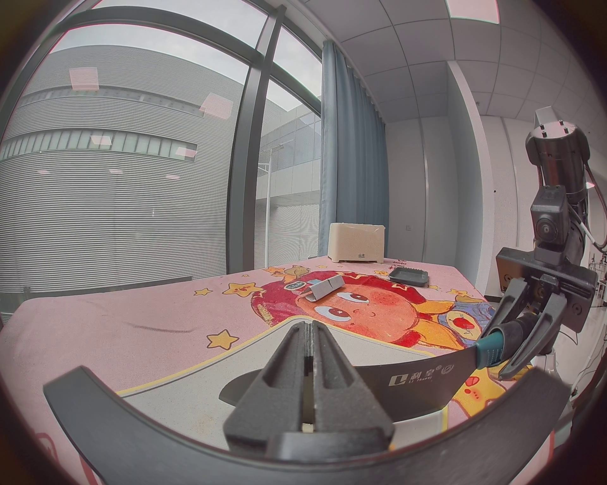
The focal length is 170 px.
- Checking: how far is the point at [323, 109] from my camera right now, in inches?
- Roughly 43.3 in from the viewpoint.
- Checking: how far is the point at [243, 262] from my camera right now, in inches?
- Roughly 29.0 in from the viewpoint.
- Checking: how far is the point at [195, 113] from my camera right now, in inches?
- Roughly 23.2 in from the viewpoint.
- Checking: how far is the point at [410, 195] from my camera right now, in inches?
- Roughly 92.6 in from the viewpoint.
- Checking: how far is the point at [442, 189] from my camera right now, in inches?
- Roughly 79.1 in from the viewpoint.
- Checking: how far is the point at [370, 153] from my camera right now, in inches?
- Roughly 71.3 in from the viewpoint.
